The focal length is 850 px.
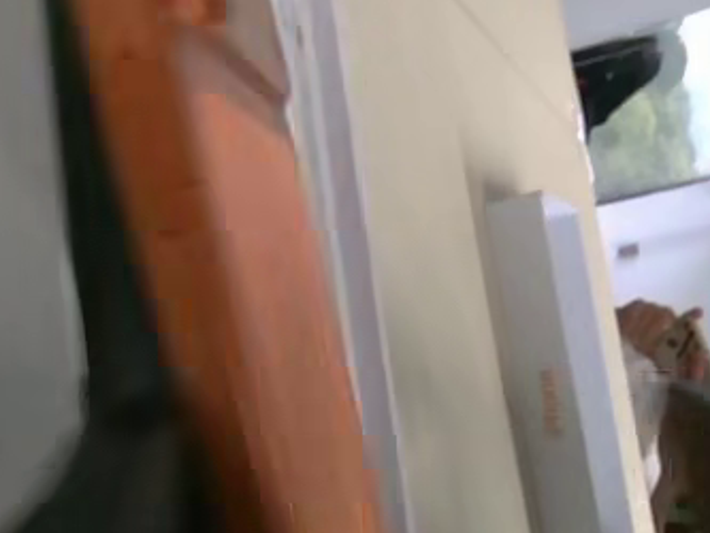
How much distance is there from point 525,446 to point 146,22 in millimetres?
301

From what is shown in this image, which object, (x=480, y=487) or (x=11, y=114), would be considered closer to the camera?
(x=11, y=114)

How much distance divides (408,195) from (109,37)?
192 mm

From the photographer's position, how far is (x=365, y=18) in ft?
0.89

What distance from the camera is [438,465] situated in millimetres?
254

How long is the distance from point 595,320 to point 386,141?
223 millimetres

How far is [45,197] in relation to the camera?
11.2 cm

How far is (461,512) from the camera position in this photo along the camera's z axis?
0.880ft

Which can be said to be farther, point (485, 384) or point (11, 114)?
point (485, 384)

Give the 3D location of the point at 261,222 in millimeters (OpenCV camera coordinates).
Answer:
(-11, -5, 103)

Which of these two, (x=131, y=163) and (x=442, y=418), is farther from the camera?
(x=442, y=418)

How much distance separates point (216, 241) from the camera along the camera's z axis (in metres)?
0.09

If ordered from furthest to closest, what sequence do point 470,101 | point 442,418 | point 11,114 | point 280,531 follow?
point 470,101 > point 442,418 > point 11,114 > point 280,531

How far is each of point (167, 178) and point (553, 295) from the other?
0.31m

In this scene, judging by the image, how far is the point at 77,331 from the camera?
0.347 feet

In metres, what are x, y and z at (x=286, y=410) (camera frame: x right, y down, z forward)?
(-0.007, 0.016, 0.092)

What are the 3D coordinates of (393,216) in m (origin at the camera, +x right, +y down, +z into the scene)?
(0.012, -0.015, 0.259)

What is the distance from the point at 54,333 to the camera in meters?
0.11

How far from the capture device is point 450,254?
0.31m

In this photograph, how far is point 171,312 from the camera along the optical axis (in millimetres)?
88

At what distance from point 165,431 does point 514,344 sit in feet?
0.98

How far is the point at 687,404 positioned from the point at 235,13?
7.5cm

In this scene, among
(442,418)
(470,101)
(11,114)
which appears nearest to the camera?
(11,114)
